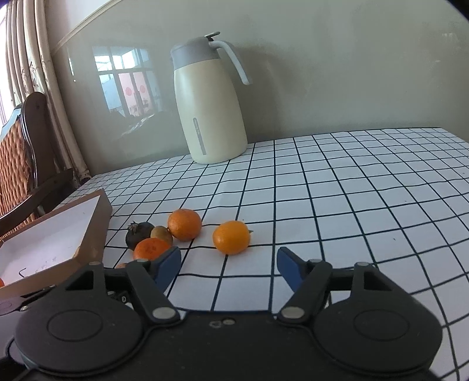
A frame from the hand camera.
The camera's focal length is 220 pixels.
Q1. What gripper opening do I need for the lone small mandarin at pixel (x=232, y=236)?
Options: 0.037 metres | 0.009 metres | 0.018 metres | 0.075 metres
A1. 0.037 metres

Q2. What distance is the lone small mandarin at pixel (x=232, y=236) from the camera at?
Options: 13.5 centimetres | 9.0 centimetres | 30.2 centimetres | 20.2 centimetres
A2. 20.2 centimetres

